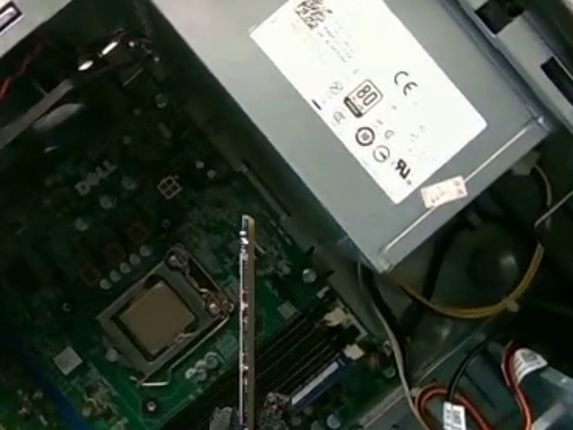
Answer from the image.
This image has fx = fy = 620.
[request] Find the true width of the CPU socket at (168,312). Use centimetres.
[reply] It's about 6.5 centimeters across.
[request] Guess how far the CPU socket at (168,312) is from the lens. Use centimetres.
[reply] The depth is 34.9 centimeters.
